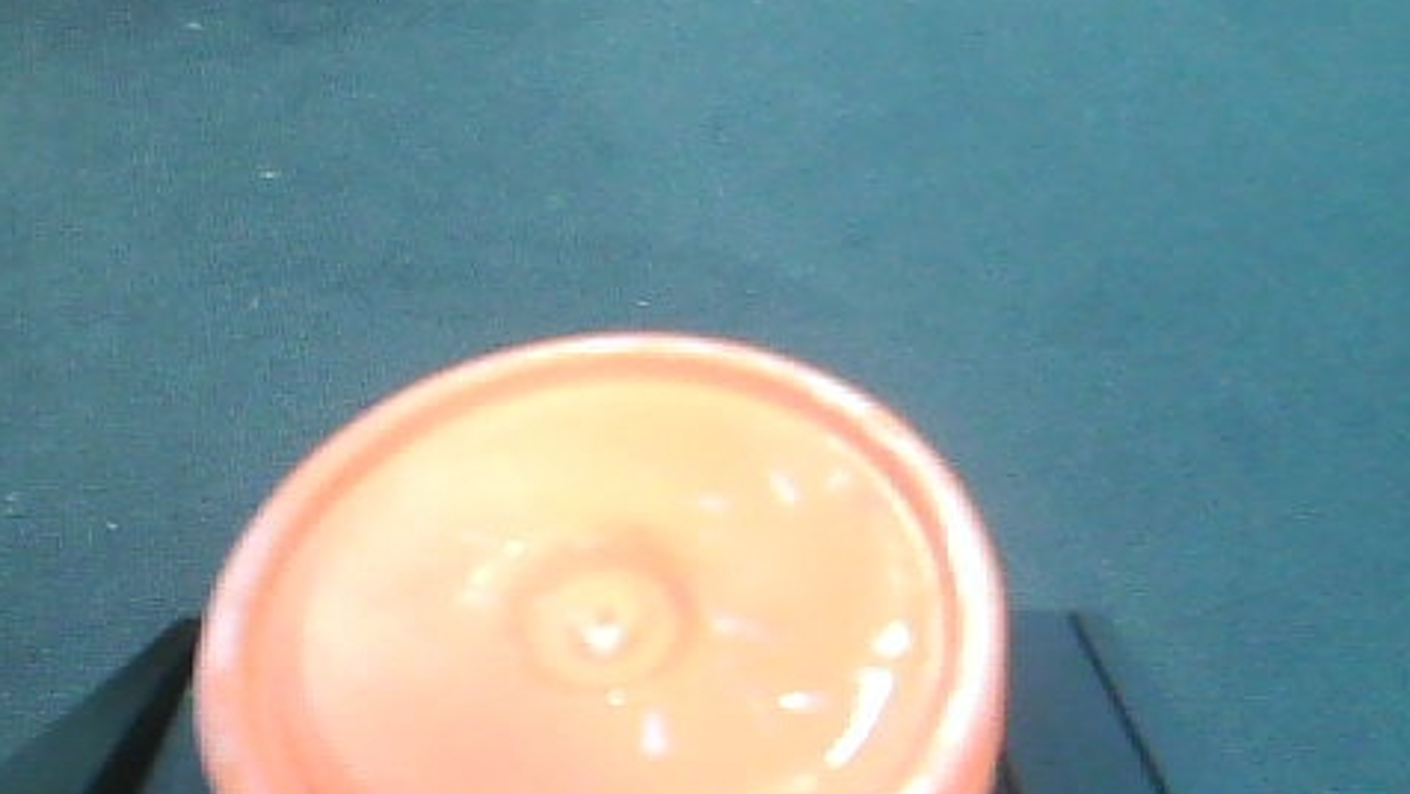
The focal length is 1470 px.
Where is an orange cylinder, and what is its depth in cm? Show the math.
Position in the image: (602, 662)
Edges: (199, 702), (1002, 702)
Size in pixels = 1002 - 199 = 803 px
True size ≈ 4.6 cm
Distance from the camera = focal length · true size / size in pixels = 1470 · 4.6 / 803 = 8.4 cm
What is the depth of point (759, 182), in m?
0.65
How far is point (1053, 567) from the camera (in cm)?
50.6
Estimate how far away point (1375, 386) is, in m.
0.57
